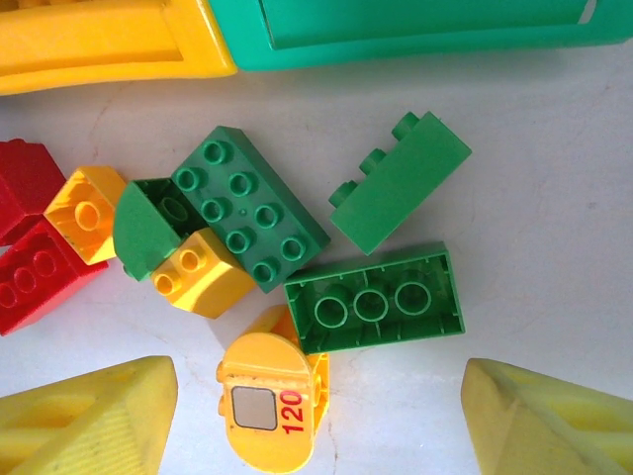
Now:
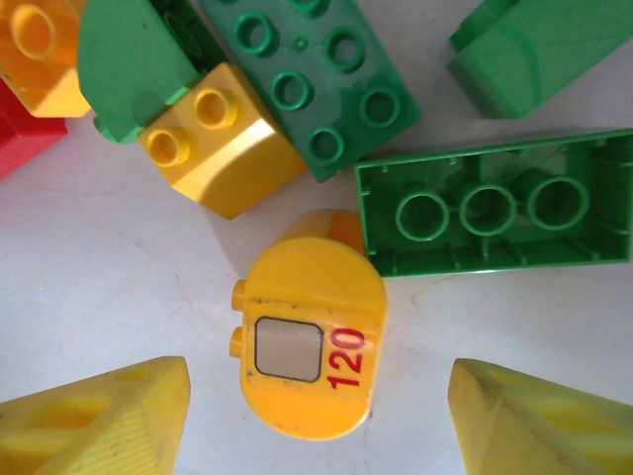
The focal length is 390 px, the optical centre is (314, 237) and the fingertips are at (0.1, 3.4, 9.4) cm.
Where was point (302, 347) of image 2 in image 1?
[263, 406]
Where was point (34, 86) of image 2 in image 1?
[88, 246]
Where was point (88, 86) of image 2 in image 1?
[119, 249]
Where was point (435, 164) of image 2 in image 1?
[333, 279]
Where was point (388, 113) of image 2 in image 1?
[297, 251]
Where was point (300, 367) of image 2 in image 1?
[263, 420]
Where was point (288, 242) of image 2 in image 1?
[245, 336]
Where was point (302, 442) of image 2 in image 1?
out of view
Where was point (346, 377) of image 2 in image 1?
[294, 425]
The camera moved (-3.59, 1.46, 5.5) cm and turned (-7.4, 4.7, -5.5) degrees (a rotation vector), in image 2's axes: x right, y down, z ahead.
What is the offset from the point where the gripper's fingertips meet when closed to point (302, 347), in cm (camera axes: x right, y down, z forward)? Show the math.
Same point in image 1: (263, 406)
Lens distortion: small
Without the rotation = (263, 406) rotated by (7.4, -4.7, 5.5) degrees = (220, 344)
Parallax in x = 220 - 302 = -82 px
Pixels from centre = 220 - 314 = -94 px
Depth = (focal length × move right - pixels from centre × move ahead) / parallax = (390 × (-3.59) - (-94) × 5.5) / (-82) = (-1400.1 - (-517)) / (-82) = -883.1 / (-82) = 10.8 cm
Right of the camera = (x - centre x) × depth / focal length = (302 - 314) × 10.8 / 390 = -0.3 cm
Down from the camera = (y - centre y) × depth / focal length = (347 - 237) × 10.8 / 390 = 3.0 cm
From the fingertips = (right, down, depth) - fingertips = (-0.3, 3.0, 10.8) - (0.1, 3.4, 9.4) = (-0.4, -0.4, 1.4) cm
Would closing now pinch that exact spot? maybe
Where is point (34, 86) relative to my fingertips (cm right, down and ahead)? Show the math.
Same point in image 1: (88, 246)
Lens distortion: small
Without the rotation = (88, 246) rotated by (7.4, -4.7, 5.5) degrees = (43, 170)
Parallax in y = 170 - 86 = 84 px
Pixels from centre = 170 - 237 = -67 px
Depth = (focal length × move down - pixels from centre × move ahead) / parallax = (390 × 1.46 - (-67) × 5.5) / 84 = (569.4 - (-368.5)) / 84 = 937.9 / 84 = 11.2 cm
Right of the camera ≈ -8.2 cm
Down from the camera ≈ -4.4 cm
From the fingertips = (right, down, depth) - fingertips = (-8.2, -4.4, 11.2) - (0.1, 3.4, 9.4) = (-8.3, -7.8, 1.8) cm
Would closing now pinch that exact spot? no
